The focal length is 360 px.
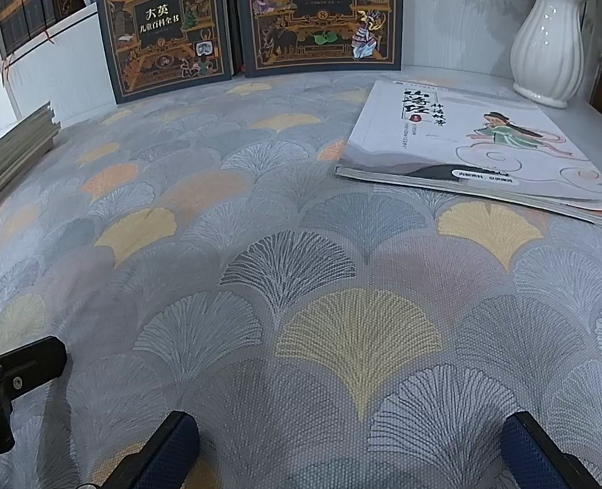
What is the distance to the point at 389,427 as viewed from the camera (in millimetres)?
97

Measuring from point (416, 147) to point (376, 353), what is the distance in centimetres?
14.6

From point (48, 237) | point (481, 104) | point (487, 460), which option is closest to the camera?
point (487, 460)

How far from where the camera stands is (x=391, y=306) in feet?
0.43

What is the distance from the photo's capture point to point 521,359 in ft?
0.35

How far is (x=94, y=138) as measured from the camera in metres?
0.36

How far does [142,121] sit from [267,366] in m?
0.35

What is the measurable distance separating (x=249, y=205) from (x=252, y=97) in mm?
213

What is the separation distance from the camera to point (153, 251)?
177 millimetres

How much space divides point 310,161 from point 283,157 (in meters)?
0.02

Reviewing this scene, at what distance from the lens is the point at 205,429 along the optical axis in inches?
4.10

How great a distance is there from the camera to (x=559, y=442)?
0.08 meters

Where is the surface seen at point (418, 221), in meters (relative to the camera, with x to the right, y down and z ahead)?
(0.056, -0.012, 0.166)

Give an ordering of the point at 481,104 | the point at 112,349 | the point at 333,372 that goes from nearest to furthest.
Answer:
the point at 333,372
the point at 112,349
the point at 481,104

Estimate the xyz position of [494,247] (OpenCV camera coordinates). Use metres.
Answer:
(0.089, -0.001, 0.149)

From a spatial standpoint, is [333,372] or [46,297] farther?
[46,297]

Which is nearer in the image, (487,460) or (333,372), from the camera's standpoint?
(487,460)

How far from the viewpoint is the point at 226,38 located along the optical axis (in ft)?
1.35

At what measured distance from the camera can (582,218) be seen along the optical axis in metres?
0.16

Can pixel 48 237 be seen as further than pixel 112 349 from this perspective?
Yes

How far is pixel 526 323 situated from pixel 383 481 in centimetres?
8.3

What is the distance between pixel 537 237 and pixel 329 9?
1.222ft

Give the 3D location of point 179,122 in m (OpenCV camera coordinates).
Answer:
(-0.120, -0.123, 0.325)
